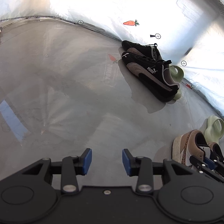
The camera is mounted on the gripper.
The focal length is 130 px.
<question>How far is the tan sneaker at (186,146) from me, looking through this camera? A rough figure will do.</question>
<answer>25 cm</answer>
<question>distance camera pixel (87,145)
A rough figure will do.</question>
<answer>23 cm</answer>
<question>closer to camera: pixel (194,36) or pixel (183,53)?</question>
<answer>pixel (194,36)</answer>
<question>Say how far the tan sneaker at (186,146) is from the white sheeting at (191,26). A rough figure will do.</question>
<answer>52 cm</answer>
<question>Give me the range from the camera to the white sheeting at (191,26). A rough figure will do.</question>
<answer>39 cm</answer>
